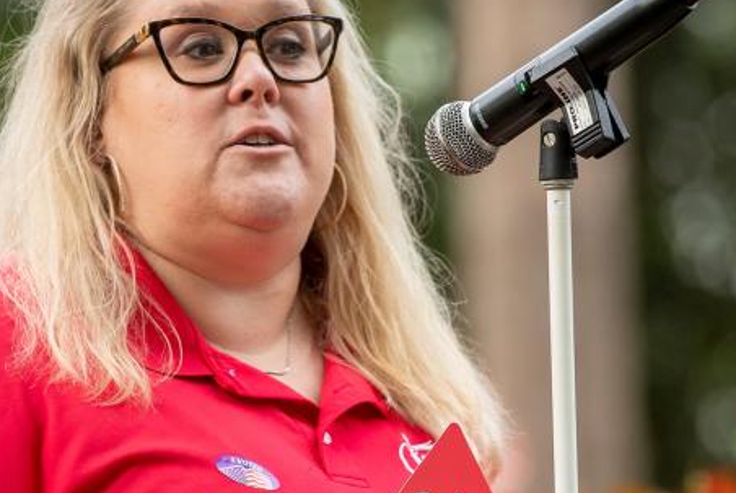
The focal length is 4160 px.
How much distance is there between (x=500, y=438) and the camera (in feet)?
17.7

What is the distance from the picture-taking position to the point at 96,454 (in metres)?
4.23

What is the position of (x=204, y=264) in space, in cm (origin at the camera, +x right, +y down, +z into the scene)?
(-19, 2, 476)

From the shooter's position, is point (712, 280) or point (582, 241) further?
point (712, 280)

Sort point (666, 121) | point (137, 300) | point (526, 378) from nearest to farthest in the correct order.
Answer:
point (137, 300)
point (526, 378)
point (666, 121)

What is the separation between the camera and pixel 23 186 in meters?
4.93

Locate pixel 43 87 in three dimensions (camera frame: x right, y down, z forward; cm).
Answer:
(-39, -19, 502)

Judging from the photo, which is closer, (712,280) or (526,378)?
(526,378)

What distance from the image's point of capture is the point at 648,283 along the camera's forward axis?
25.8 m

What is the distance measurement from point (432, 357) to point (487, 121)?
987mm

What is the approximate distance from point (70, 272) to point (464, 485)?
1.85ft

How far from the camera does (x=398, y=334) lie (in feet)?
17.1

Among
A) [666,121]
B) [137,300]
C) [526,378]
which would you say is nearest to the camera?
[137,300]

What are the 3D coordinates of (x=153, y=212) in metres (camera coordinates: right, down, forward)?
(-0.24, -0.04, 4.69)

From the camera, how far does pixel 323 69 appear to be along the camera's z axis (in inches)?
190

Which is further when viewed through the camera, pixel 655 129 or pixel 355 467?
pixel 655 129

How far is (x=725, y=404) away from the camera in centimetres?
2602

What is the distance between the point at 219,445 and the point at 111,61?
62cm

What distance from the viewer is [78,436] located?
4225 millimetres

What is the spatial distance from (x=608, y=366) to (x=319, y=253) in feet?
36.0

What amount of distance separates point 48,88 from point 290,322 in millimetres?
423

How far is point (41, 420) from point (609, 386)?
12.0 metres

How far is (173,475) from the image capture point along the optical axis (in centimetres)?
425
